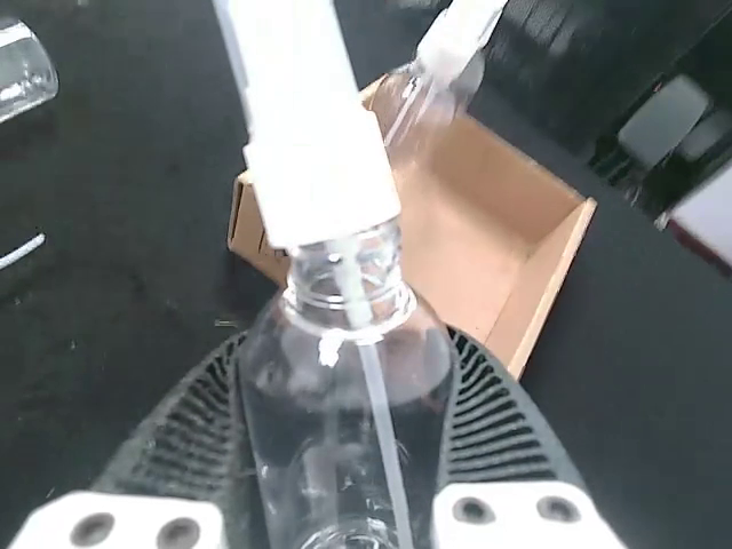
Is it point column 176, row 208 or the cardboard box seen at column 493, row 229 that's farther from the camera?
the cardboard box seen at column 493, row 229

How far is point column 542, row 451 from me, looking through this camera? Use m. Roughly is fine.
0.09 m

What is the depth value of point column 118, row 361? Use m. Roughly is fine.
0.23 m

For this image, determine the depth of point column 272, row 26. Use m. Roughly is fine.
0.08 m

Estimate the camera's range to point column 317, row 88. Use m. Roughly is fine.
0.08 m

